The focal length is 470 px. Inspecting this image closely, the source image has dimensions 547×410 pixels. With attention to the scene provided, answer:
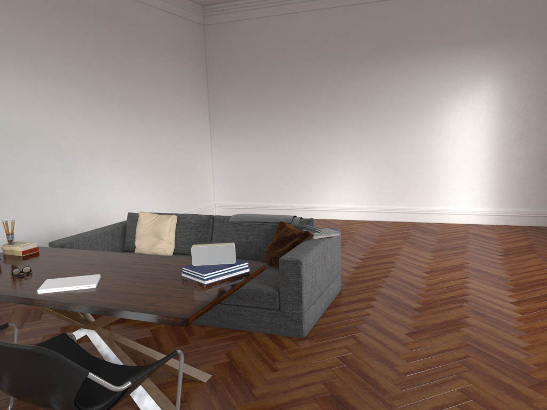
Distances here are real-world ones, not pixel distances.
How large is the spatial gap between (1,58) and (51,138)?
1018 mm

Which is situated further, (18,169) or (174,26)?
(174,26)

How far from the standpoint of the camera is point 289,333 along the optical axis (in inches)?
149

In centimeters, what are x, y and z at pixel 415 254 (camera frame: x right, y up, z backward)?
(183, -50, -608)

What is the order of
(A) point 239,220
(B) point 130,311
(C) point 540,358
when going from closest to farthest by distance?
1. (B) point 130,311
2. (C) point 540,358
3. (A) point 239,220

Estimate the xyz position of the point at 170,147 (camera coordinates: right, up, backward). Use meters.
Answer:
(-1.76, 1.16, -8.06)

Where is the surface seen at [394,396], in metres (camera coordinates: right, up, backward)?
(0.74, -1.11, -2.90)

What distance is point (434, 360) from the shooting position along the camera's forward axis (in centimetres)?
332

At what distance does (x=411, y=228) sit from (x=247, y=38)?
4499 mm

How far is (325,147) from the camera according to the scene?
8.50 meters

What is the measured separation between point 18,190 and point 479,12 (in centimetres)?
691

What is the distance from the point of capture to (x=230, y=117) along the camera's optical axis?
358 inches

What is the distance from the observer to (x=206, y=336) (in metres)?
3.86

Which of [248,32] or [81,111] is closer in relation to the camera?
[81,111]

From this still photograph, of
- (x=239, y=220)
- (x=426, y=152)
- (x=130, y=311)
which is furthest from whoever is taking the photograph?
(x=426, y=152)

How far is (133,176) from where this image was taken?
7.20m

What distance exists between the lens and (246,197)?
9.26 metres

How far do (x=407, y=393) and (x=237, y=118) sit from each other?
22.8ft

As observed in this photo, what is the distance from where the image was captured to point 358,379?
311 cm

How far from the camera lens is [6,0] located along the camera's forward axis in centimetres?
515

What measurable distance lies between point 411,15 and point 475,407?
656 centimetres

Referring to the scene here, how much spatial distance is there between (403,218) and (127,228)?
15.8 ft
